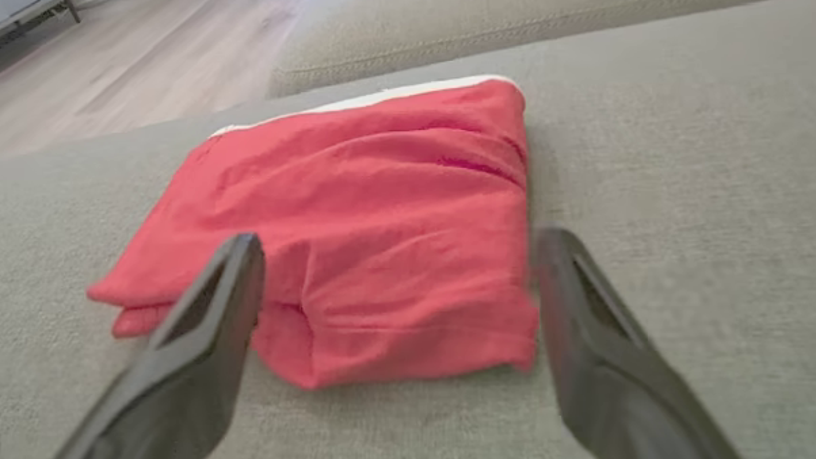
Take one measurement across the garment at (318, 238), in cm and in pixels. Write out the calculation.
Actual size: about 15.5 cm
Opposite edges: (120, 256), (526, 221)
Apparent size = sqrt((526 - 120)^2 + (256 - 221)^2) = 408 px
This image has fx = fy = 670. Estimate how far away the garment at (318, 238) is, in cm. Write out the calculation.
Distance from the camera = focal length * actual size / apparent size = 670 * 15.5 / 408 = 25.5 cm
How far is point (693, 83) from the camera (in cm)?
32.4
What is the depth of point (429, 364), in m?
0.20
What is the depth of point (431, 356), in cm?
20.4
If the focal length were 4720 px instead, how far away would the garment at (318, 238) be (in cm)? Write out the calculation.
Distance from the camera = focal length * actual size / apparent size = 4720 * 15.5 / 408 = 179.3 cm
